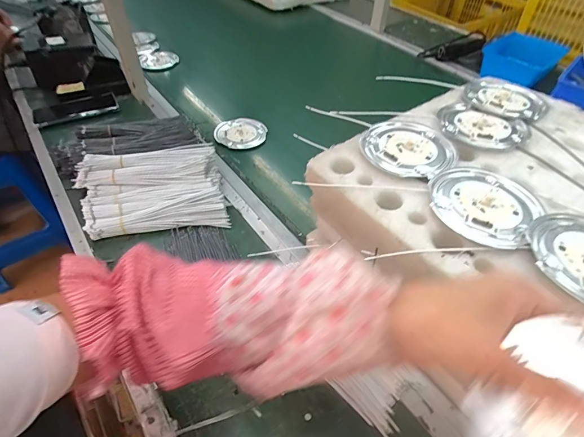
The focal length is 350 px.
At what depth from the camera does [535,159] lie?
39.1cm

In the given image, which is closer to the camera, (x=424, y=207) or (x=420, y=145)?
(x=424, y=207)

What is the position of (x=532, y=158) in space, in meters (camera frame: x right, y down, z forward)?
(0.269, -0.067, 0.391)

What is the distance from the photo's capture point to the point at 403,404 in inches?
14.90

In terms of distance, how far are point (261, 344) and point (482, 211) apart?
0.236 metres

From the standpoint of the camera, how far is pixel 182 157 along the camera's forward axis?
594mm

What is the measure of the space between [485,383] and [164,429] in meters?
0.314

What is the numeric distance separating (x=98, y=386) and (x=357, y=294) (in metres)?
0.190

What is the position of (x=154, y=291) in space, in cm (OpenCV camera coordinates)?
(-10.1, 5.4, 25.7)

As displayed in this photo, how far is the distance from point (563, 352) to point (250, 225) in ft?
1.407

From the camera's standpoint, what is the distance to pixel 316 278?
0.207m

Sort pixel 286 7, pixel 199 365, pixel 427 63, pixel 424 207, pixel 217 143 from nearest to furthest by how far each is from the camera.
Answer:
pixel 199 365
pixel 424 207
pixel 217 143
pixel 427 63
pixel 286 7

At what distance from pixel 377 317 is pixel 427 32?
1270mm

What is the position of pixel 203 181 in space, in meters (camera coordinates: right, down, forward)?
(-0.145, -0.062, 0.576)

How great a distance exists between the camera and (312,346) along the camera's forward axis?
0.654 ft

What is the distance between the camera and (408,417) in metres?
0.371

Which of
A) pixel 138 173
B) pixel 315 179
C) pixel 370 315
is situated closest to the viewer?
pixel 370 315

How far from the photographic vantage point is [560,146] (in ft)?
1.325

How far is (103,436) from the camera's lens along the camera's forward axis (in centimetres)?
86.4

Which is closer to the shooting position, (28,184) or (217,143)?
(217,143)

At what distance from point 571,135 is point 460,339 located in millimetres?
375

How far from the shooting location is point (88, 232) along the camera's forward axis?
513 millimetres

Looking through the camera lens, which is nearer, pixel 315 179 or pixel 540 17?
pixel 315 179
